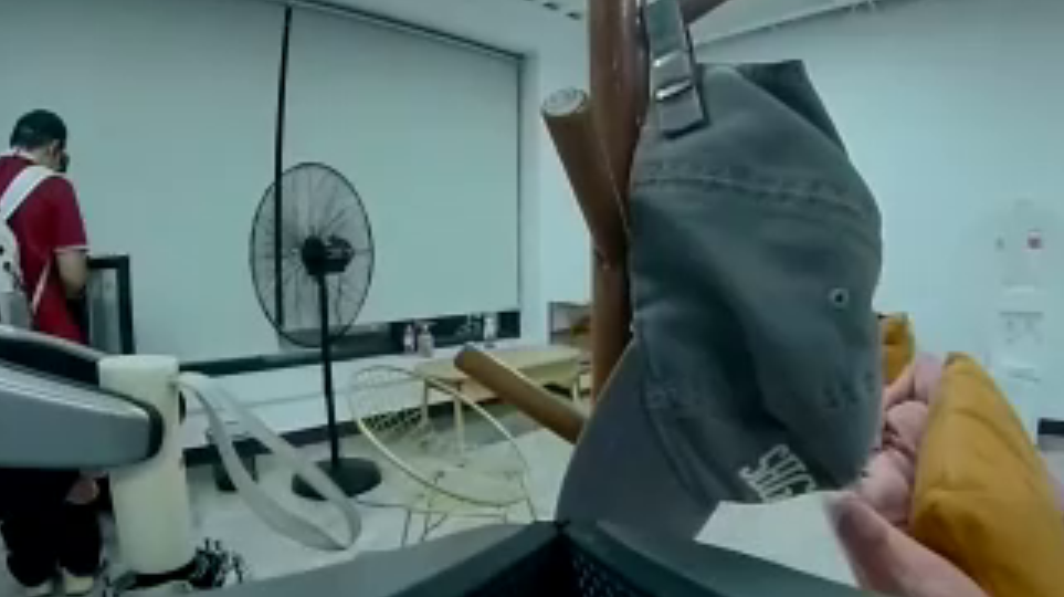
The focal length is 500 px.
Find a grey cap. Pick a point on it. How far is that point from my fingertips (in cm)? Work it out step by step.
Where the fingertips would meet: at (545, 517), depth ≈ 10.7 cm
Grey cap: at (744, 389), depth ≈ 18.6 cm
Ahead = object depth - fingertip depth = 18.6 - 10.7 = 7.9 cm
Right of the fingertips ≈ 7.2 cm
Down from the fingertips ≈ -1.1 cm
Straight-line distance = √(ahead² + right² + down²) = √(7.9² + 7.2² + (-1.1)²) = 10.7 cm
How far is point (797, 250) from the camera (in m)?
0.169
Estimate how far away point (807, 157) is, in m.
0.176
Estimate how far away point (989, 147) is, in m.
2.274
